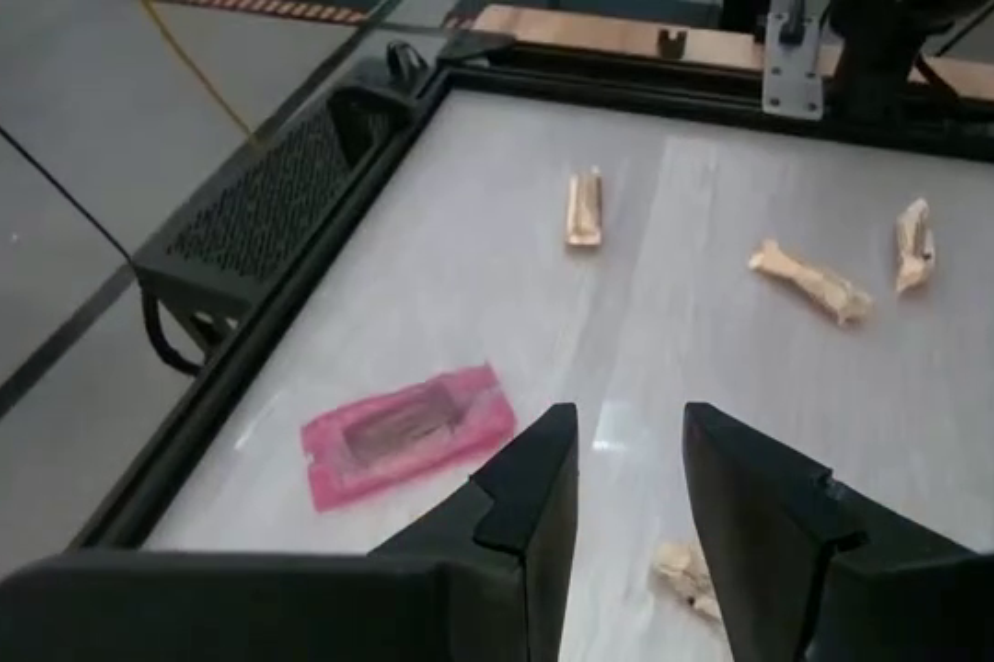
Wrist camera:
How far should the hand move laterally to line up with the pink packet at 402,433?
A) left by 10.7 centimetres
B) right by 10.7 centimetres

A) left by 10.7 centimetres

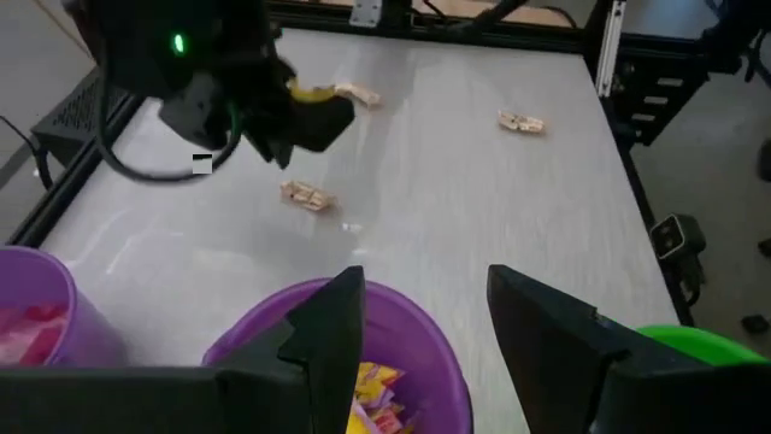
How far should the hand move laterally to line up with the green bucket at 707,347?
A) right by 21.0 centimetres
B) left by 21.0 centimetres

A) right by 21.0 centimetres

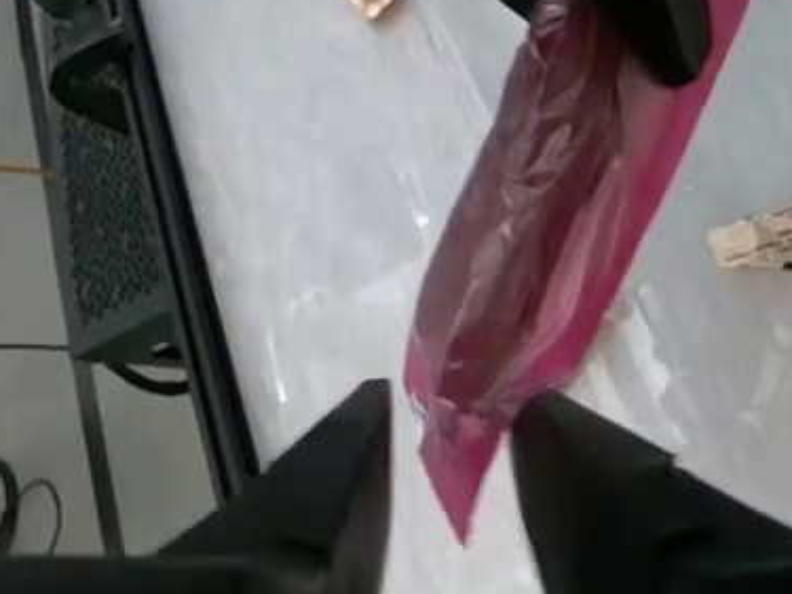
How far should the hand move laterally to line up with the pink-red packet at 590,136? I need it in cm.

right by 1.7 centimetres

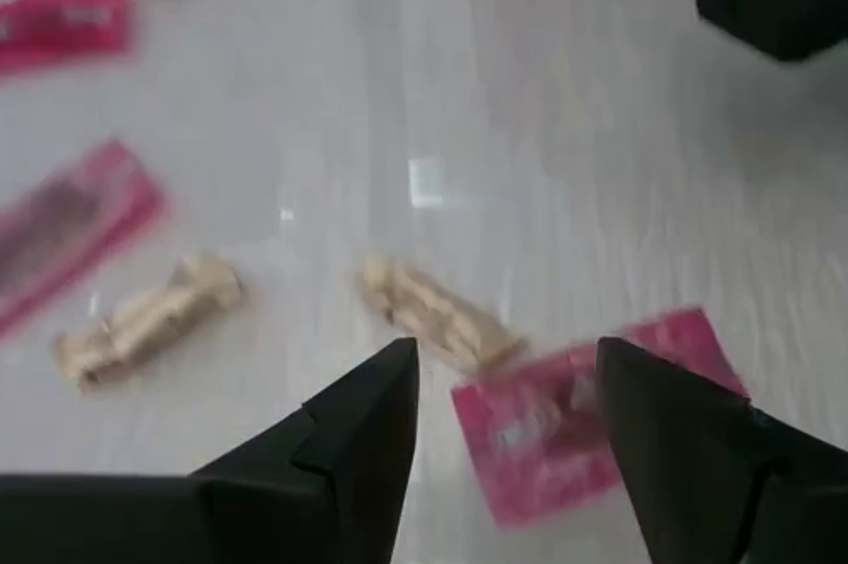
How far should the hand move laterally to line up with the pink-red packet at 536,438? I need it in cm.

right by 1.8 centimetres

